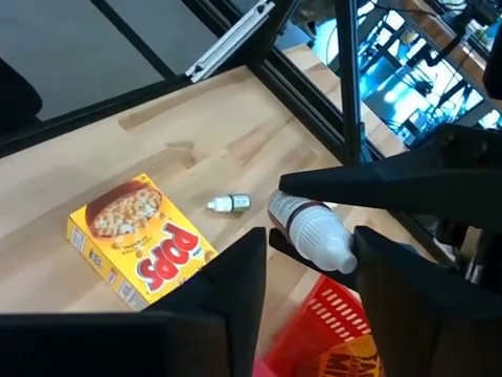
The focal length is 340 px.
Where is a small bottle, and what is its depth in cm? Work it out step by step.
Position in the image: (302, 218)
Edges: (295, 247), (334, 214)
Apparent size = √((334 - 295)² + (247 - 214)²) = 51 px
Actual size ≈ 1.8 cm
Depth = focal length · actual size / apparent size = 340 · 1.8 / 51 = 12.0 cm
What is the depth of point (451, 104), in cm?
226.4
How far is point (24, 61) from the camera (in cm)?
122.2
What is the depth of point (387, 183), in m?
0.120
